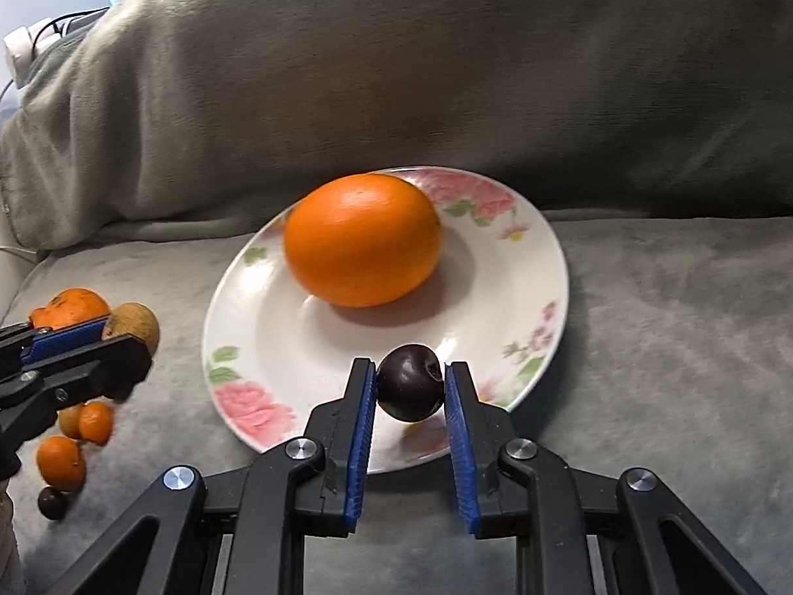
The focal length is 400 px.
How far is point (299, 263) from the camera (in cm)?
18.4
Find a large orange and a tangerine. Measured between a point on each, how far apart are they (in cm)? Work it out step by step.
Large orange: at (363, 248), depth ≈ 16.8 cm
Tangerine: at (71, 307), depth ≈ 21.7 cm
Difference in the image plane ≈ 23.0 cm
Depth difference = 21.7 - 16.8 = 4.9 cm
Distance = √(difference in the image plane² + depth difference²) = √(23.0² + 4.9²) = 23.5 cm
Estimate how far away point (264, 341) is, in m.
0.20
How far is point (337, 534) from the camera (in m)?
0.07
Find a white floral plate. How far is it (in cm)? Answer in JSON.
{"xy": [246, 330], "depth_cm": 19.9}
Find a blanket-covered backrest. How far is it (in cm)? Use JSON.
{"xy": [467, 56], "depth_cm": 17.4}
